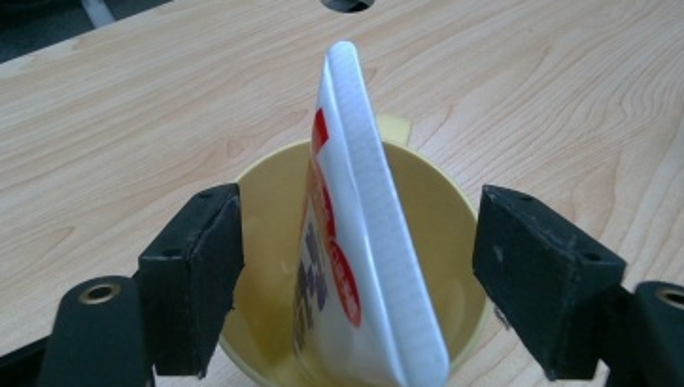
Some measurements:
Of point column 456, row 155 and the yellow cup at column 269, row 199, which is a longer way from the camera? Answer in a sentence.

Comparing the yellow cup at column 269, row 199 and point column 456, row 155, the more distant object is point column 456, row 155.

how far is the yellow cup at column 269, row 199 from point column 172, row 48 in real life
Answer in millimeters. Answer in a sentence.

In the real scene, point column 172, row 48 and the yellow cup at column 269, row 199 are separated by 234 mm, point to point.

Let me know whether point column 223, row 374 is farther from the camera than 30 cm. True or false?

False

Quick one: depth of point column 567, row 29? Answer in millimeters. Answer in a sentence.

Point column 567, row 29 appears at a camera distance of 352 mm.

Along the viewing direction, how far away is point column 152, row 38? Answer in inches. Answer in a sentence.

The depth of point column 152, row 38 is 12.6 in.

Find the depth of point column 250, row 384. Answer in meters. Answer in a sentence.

The range from the camera to point column 250, row 384 is 0.191 m.

